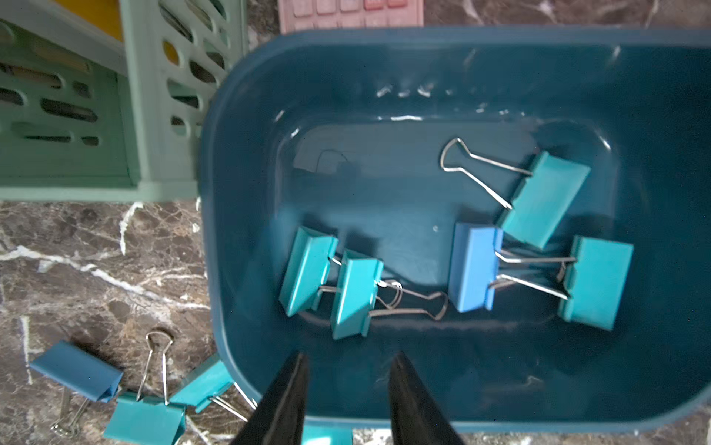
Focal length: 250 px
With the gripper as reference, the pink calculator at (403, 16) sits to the right.
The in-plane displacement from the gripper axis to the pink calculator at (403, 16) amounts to 3 centimeters to the right and 12 centimeters up.
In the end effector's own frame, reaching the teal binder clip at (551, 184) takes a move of 12 centimeters to the right, 4 centimeters up and 8 centimeters forward.
